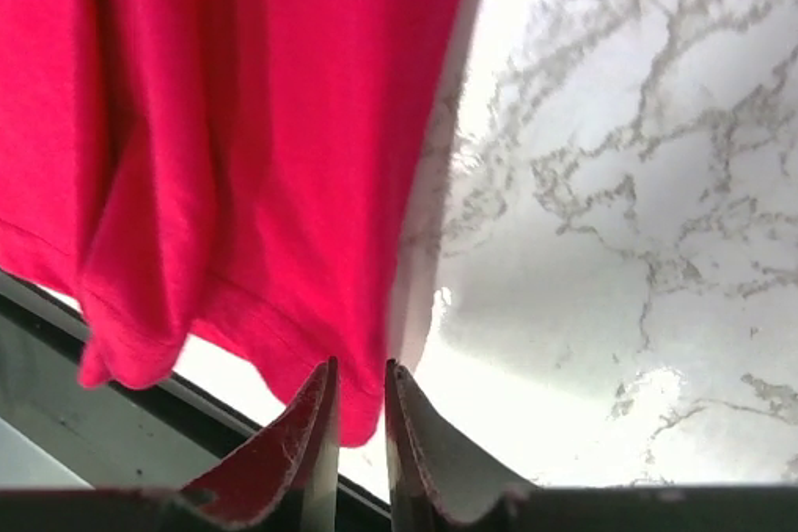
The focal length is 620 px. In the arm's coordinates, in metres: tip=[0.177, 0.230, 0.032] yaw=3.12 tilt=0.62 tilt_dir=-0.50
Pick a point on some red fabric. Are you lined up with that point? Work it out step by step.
Red fabric: at (192, 93)
Going straight down, the gripper lands at: (406, 328)
Error right in the picture ≈ -0.047 m
Error up in the picture ≈ 0.060 m
Picture right, in the arm's axes = (cos(yaw), sin(yaw)) = (cos(3.12), sin(3.12)) = (-1.000, 0.022)
Picture up, in the arm's axes = (-sin(yaw), cos(yaw)) = (-0.022, -1.000)
Move = error right × picture right + error up × picture up = -0.047 × (-1.000, 0.022) + 0.060 × (-0.022, -1.000) = (0.046, -0.061) m
Goal = tip + move = (0.177, 0.230) + (0.046, -0.061) = (0.223, 0.169) m
Length of the move = √(0.046² + (-0.061)²) = 0.076 m
Lined up (within 0.02 m)? 0.076 ≥ 0.02, so no
